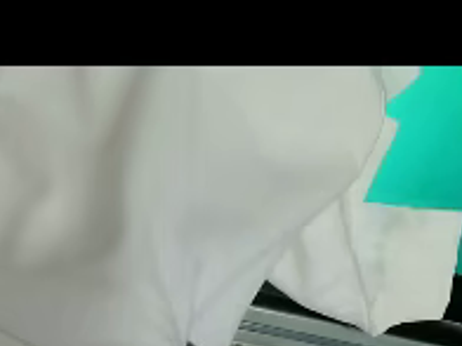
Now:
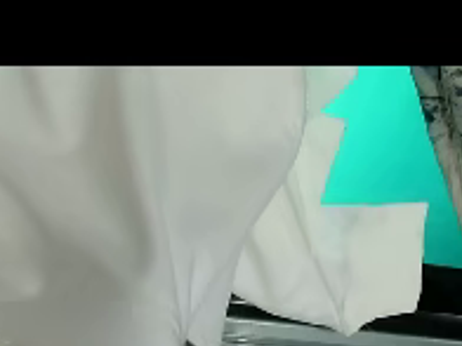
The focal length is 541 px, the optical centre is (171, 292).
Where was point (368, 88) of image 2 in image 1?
[427, 90]
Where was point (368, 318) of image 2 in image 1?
[395, 321]
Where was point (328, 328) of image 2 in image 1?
[356, 327]
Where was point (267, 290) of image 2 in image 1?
[302, 282]
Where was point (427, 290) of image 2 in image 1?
[454, 300]
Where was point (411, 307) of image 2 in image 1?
[437, 314]
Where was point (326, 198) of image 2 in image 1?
[370, 196]
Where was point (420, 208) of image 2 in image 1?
[459, 216]
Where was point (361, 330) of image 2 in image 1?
[387, 333]
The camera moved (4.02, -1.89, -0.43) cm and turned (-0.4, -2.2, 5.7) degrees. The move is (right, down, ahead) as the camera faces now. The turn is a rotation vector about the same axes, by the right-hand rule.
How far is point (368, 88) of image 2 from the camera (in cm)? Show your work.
Same point in image 1: (427, 90)
Lens distortion: small
Without the rotation = (427, 90) rotated by (0.4, 2.2, -5.7) degrees = (431, 56)
Disparity in x = 431 - 368 = 63 px
Pixels from centre = 431 - 171 = 260 px
Depth = (focal length × move right - pixels from centre × move ahead) / disparity = (541 × 4.02 - 260 × (-0.43)) / 63 = (2174.82 - (-111.8)) / 63 = 2286.62 / 63 = 36.3 cm
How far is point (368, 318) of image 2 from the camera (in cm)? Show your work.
Same point in image 1: (395, 321)
Lens distortion: small
Without the rotation = (395, 321) rotated by (0.4, 2.2, -5.7) degrees = (421, 294)
Disparity in x = 421 - 368 = 53 px
Pixels from centre = 421 - 171 = 250 px
Depth = (focal length × move right - pixels from centre × move ahead) / disparity = (541 × 4.02 - 250 × (-0.43)) / 53 = (2174.82 - (-107.5)) / 53 = 2282.32 / 53 = 43.1 cm
